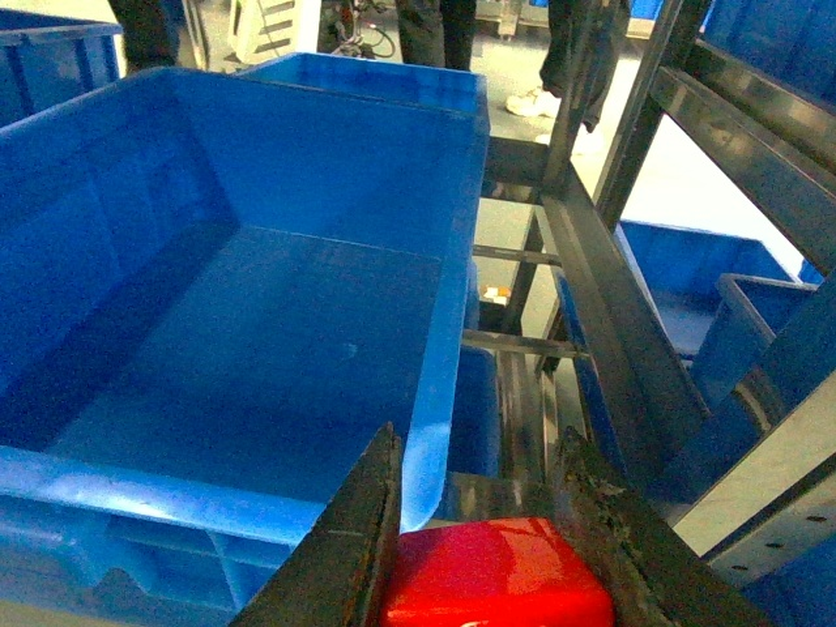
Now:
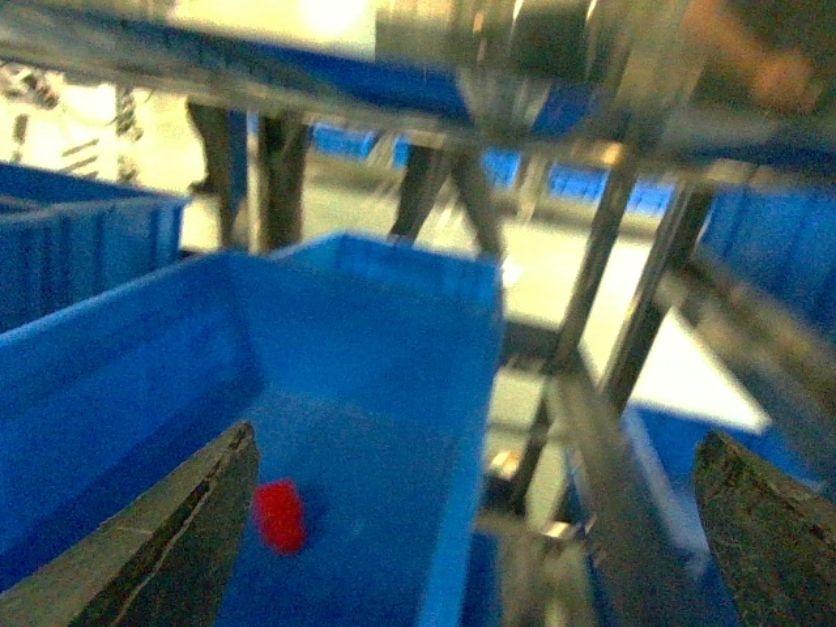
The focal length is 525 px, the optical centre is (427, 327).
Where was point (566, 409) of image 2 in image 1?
[555, 233]
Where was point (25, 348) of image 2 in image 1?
out of view
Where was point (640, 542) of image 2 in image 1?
[629, 345]
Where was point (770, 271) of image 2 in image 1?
[778, 60]
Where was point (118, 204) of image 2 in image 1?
[30, 31]
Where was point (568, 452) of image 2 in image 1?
[558, 271]
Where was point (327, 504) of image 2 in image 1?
[318, 332]
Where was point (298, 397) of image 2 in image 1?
[276, 233]
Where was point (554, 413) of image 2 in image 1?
[544, 238]
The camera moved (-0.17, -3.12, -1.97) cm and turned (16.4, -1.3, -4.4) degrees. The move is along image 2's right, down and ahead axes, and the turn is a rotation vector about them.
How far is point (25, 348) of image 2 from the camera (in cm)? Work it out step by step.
In image 1: out of view, so can't triangulate
Depth ≈ 35.6 cm
